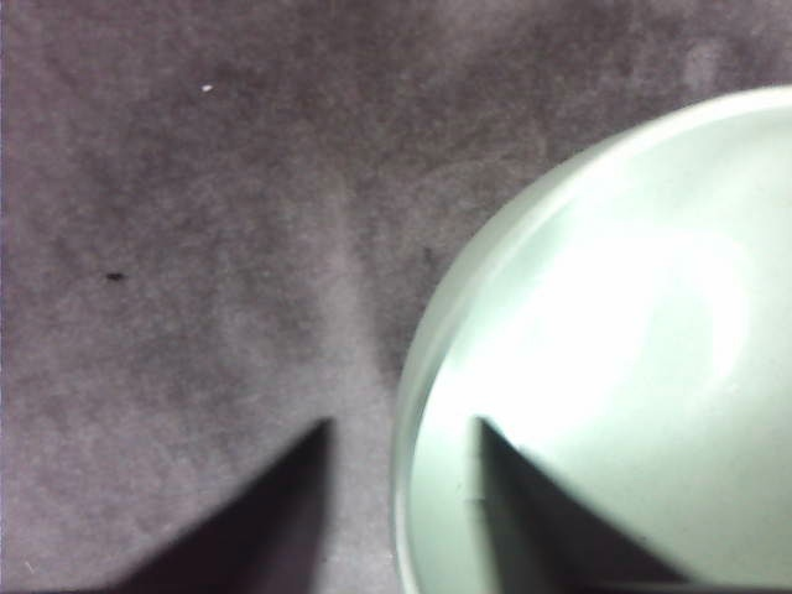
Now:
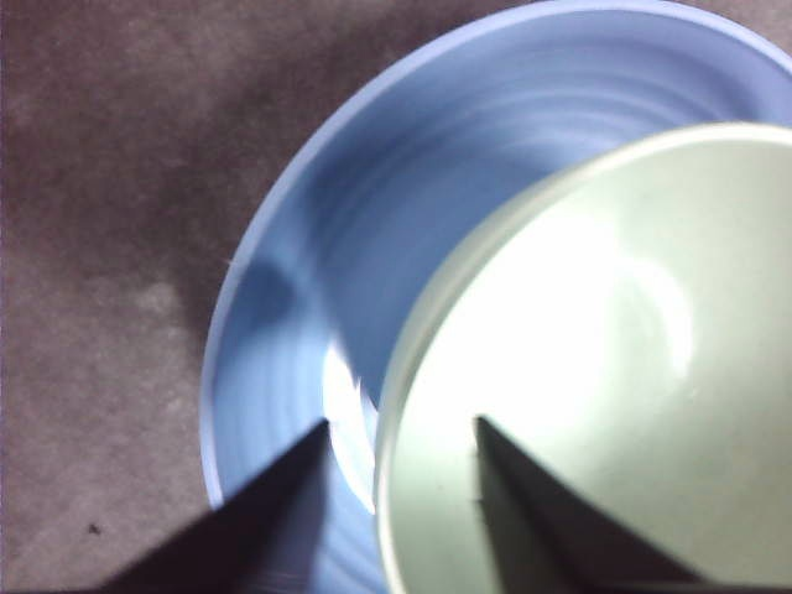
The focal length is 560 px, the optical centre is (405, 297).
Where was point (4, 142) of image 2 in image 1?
out of view
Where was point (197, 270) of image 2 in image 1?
out of view
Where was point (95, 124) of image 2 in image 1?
out of view
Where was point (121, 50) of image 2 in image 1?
out of view
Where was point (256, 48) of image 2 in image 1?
out of view
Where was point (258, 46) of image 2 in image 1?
out of view
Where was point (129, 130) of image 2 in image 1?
out of view
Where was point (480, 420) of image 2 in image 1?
on the gripper
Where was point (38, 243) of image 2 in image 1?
out of view
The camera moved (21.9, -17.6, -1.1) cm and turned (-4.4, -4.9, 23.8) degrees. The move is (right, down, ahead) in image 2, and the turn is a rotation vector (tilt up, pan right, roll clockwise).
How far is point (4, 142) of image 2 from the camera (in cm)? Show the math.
Match in image 1: out of view, so can't triangulate
Depth ≈ 13.2 cm
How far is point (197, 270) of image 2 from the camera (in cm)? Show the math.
Match in image 1: out of view, so can't triangulate
Depth ≈ 14.8 cm
